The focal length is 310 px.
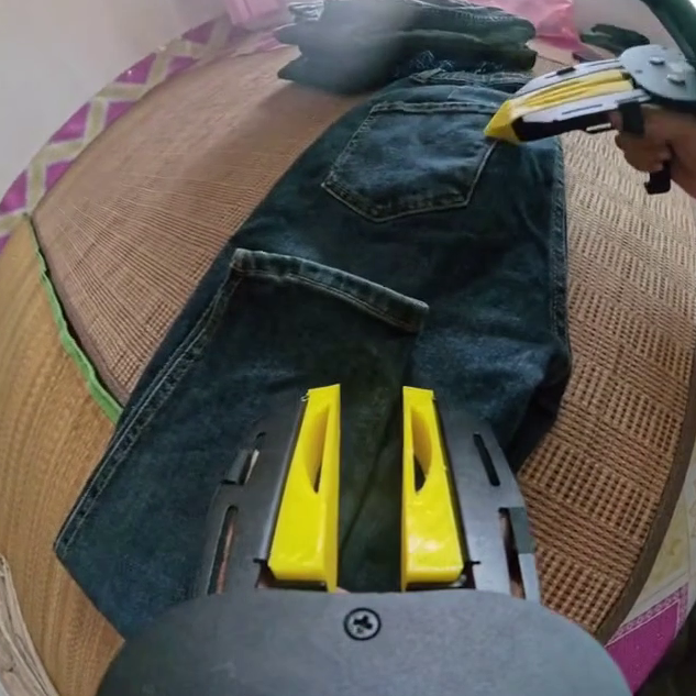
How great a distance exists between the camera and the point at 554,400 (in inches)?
10.05

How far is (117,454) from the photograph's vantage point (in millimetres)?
304

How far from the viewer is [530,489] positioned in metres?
0.233

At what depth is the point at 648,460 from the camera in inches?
8.11

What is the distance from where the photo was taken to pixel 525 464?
243 millimetres

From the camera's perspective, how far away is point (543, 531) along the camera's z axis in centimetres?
21.2
